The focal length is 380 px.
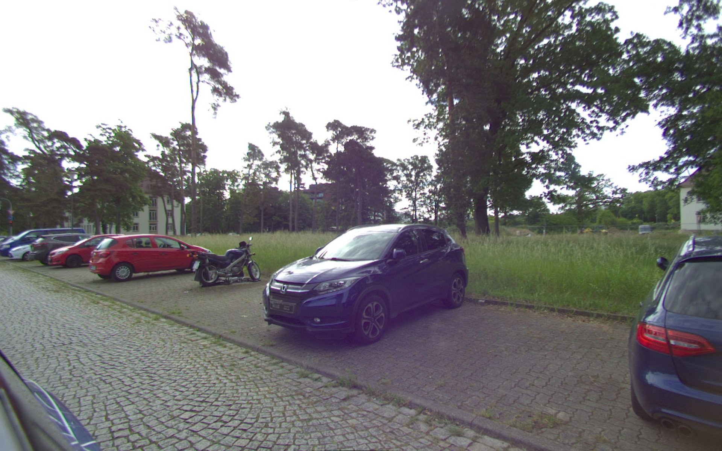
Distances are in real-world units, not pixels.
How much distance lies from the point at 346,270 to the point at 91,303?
23.2ft

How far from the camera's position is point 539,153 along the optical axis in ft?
100

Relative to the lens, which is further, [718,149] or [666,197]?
[718,149]

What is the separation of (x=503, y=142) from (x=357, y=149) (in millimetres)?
39223

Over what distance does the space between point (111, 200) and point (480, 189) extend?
5507 centimetres

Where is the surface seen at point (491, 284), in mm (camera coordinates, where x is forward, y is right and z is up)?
(8244, 2983, -1286)

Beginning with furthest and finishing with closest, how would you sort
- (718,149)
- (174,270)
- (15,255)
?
(15,255), (718,149), (174,270)

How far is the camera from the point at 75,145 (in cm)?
4635

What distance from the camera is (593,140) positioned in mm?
28472

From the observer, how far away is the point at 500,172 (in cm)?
2708

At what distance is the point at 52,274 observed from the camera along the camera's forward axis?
1560 cm

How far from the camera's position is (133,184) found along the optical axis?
59.0 m

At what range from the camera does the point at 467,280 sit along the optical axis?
7.21 m

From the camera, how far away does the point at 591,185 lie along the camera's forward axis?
26.0 m

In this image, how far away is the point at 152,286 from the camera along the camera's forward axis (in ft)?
37.4

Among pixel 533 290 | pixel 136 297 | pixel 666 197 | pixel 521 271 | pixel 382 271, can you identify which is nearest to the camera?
pixel 382 271

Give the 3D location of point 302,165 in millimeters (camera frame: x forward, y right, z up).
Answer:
(64700, -9046, 9790)

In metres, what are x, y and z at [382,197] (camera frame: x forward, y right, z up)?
(60.25, 4.36, 4.11)

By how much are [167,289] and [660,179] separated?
1997 centimetres

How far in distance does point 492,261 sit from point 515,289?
5.56ft

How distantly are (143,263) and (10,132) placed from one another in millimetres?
61628

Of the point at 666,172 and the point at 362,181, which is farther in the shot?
the point at 362,181
